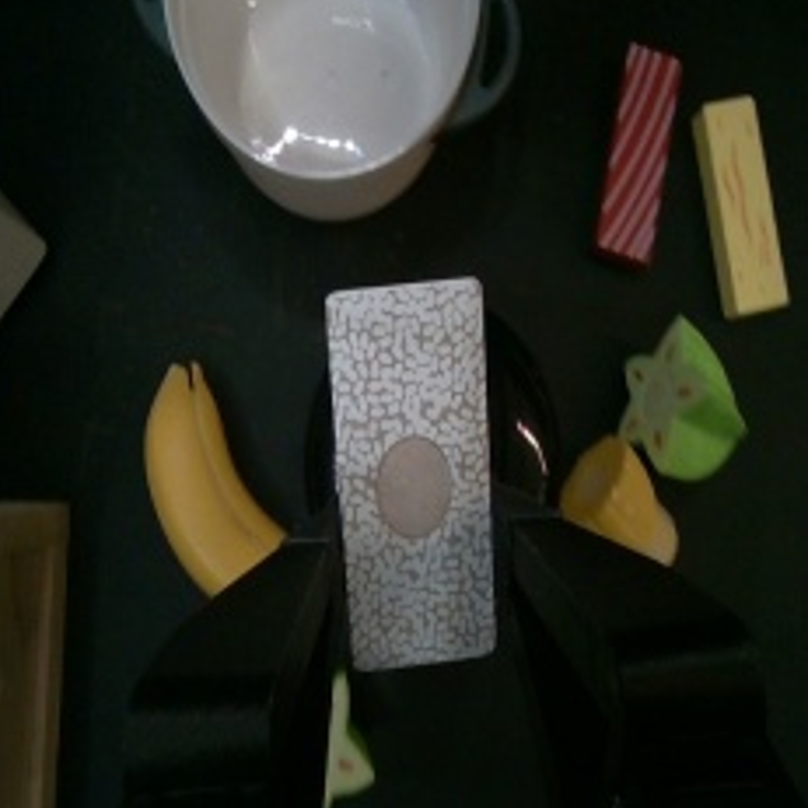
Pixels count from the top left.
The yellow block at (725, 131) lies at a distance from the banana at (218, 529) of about 284 mm.
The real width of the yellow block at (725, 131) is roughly 31 mm.
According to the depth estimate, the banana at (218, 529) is 232 mm from the camera.
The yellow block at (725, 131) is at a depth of 274 mm.
